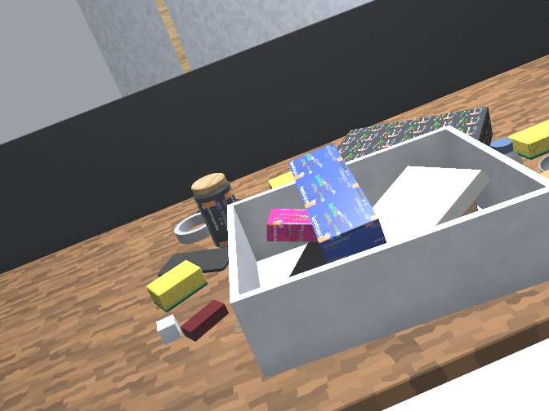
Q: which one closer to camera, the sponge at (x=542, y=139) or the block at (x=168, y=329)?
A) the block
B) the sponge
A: A
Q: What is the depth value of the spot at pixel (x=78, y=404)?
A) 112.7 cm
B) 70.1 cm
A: B
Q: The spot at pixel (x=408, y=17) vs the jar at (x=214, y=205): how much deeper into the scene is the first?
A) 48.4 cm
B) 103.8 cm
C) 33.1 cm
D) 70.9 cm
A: C
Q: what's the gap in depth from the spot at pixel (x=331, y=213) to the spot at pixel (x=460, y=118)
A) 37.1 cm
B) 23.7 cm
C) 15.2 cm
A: A
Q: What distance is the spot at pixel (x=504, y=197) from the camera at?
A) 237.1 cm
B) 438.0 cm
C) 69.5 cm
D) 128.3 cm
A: C
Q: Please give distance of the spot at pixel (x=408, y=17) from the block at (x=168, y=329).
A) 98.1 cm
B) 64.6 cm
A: A
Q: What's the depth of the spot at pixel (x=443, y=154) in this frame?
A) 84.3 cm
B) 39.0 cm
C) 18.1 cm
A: A
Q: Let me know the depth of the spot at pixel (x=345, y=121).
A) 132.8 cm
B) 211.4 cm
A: A
